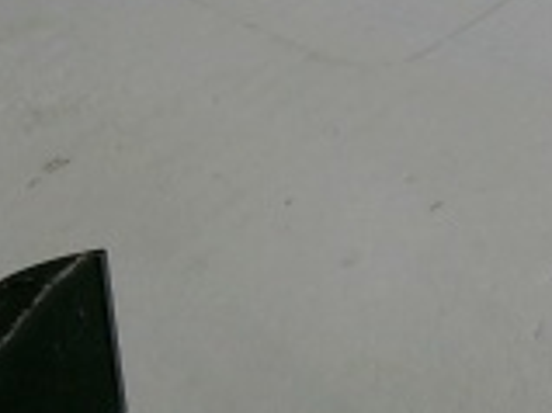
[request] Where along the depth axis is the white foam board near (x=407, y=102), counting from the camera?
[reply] 24.8 cm
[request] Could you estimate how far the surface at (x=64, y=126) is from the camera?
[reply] 26.8 cm
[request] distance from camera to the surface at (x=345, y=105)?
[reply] 25.1 cm
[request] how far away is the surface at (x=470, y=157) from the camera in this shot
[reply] 22.2 cm
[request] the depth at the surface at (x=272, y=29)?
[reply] 29.6 cm
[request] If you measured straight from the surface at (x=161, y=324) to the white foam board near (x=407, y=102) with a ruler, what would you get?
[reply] 11.1 cm
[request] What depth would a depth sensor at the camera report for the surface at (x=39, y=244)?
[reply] 22.3 cm
